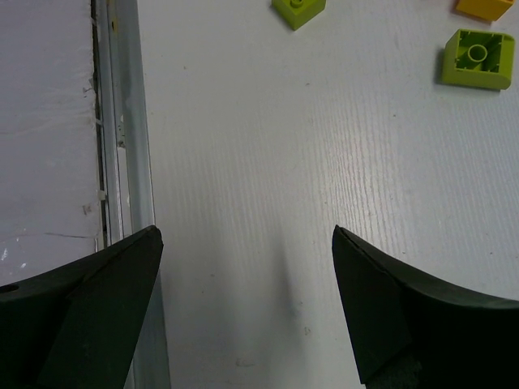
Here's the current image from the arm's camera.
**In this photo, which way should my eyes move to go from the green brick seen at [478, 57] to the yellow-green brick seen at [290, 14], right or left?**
left

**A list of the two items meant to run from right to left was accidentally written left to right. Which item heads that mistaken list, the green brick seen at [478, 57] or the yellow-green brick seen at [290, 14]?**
the yellow-green brick

